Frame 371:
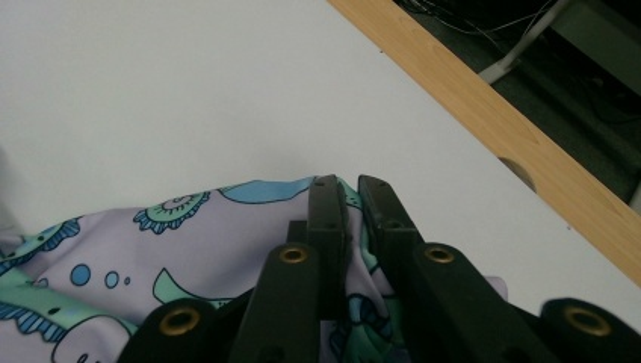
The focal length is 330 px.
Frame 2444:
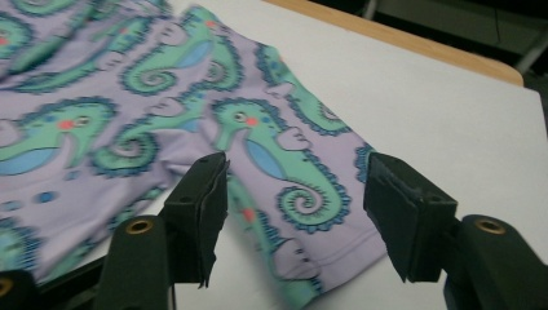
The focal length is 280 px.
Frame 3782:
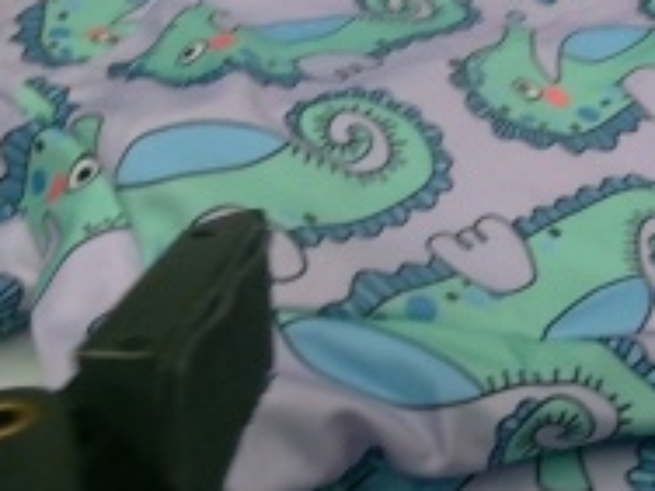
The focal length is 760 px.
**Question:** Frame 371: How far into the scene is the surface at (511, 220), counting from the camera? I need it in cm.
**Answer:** The camera is separated from the surface at (511, 220) by 23.0 centimeters.

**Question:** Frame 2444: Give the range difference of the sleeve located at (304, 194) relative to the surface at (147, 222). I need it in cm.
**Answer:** The depth offset of the sleeve located at (304, 194) relative to the surface at (147, 222) is 9.8 centimeters.

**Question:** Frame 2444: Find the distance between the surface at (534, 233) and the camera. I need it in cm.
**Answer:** Looking through the camera, the surface at (534, 233) is about 17.0 centimeters away.

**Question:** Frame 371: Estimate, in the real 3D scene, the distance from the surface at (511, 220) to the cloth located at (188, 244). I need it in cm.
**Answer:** The distance separating the surface at (511, 220) and the cloth located at (188, 244) is roughly 21.4 centimeters.

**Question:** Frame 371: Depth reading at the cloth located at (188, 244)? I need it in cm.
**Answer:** The depth of the cloth located at (188, 244) is 11.8 centimeters.

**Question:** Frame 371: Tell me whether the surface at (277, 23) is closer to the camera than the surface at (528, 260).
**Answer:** No

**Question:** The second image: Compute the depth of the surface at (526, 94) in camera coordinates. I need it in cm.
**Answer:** The surface at (526, 94) appears at a camera distance of 27.6 centimeters.

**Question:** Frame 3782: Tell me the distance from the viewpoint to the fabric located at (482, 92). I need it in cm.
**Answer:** The estimated depth of the fabric located at (482, 92) from the camera is 21.5 centimeters.

